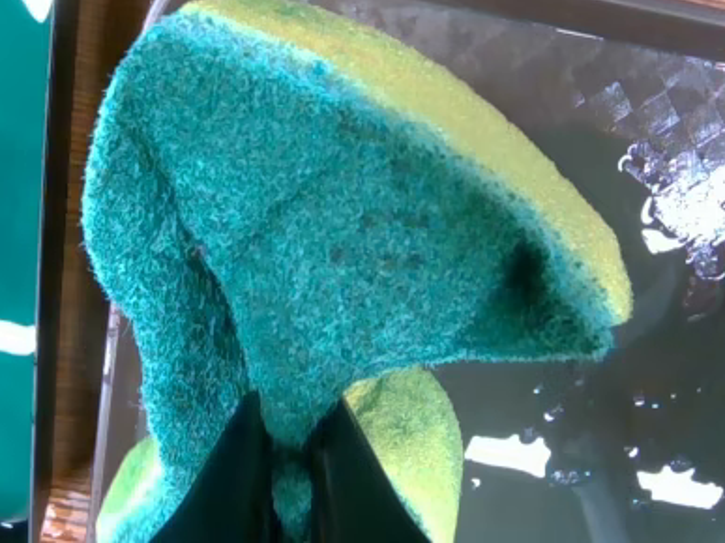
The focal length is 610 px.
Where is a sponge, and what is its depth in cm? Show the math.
Position in the image: (343, 234)
Endpoints: (207, 1), (360, 379)
Size in the image = √((360 - 207)² + (379 - 1)²) = 408 px
True size ≈ 5.3 cm
Depth = focal length × true size / size in the image = 610 × 5.3 / 408 = 7.9 cm
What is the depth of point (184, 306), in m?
0.085
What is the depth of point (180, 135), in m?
0.076
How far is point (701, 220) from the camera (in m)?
0.220
